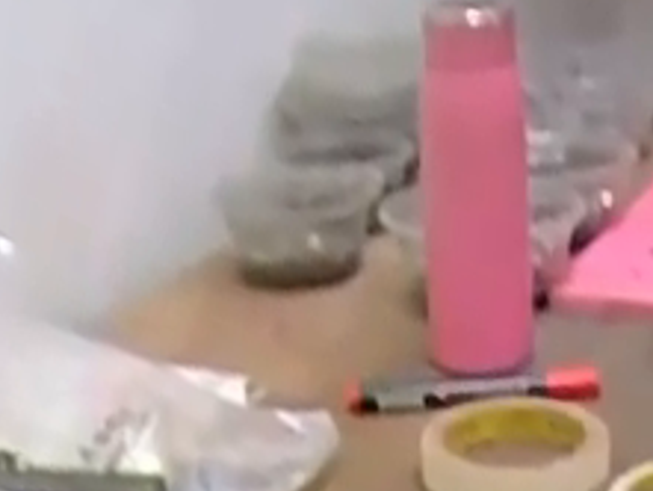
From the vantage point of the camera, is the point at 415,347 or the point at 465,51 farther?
the point at 415,347

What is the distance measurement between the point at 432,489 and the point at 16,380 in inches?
10.37

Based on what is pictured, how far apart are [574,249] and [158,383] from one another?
358 mm

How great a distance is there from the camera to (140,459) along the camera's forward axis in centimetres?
89.7

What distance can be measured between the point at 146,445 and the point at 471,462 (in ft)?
0.554

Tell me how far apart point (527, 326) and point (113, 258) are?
1.027 ft

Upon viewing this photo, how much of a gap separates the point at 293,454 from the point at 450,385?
0.404 ft

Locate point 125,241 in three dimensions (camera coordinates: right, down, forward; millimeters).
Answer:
(-139, -3, 1216)

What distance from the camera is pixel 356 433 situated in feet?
3.021

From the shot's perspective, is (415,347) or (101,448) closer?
(101,448)

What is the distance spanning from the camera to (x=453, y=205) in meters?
1.041

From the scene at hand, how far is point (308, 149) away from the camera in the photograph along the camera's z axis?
1341 millimetres

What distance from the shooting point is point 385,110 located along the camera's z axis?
4.307 ft

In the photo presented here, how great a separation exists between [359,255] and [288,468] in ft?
1.142

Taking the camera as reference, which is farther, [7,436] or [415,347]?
[415,347]

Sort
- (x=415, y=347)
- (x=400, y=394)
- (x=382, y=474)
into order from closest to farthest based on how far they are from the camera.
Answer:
1. (x=382, y=474)
2. (x=400, y=394)
3. (x=415, y=347)

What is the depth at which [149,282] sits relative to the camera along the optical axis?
1.230 meters

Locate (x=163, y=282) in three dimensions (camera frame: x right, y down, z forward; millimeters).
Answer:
(-113, 26, 1226)

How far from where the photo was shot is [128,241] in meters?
1.216

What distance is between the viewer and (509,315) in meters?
1.076

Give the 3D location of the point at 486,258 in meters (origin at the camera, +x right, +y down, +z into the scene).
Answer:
(0.098, 0.008, 1.052)

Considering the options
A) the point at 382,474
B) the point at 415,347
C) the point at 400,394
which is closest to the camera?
the point at 382,474

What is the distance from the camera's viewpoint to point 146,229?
1.213 m
